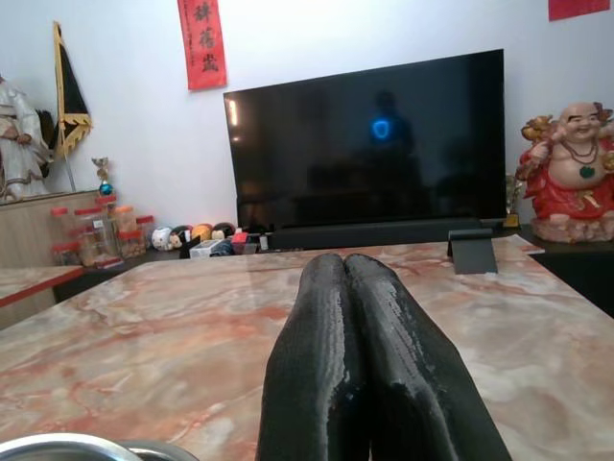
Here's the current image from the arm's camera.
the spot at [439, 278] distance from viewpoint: 0.629 m
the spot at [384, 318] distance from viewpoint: 0.069 m
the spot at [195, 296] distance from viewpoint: 0.680 m
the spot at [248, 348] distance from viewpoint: 0.464 m
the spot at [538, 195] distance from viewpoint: 1.340 m
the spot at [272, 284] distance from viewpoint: 0.693 m
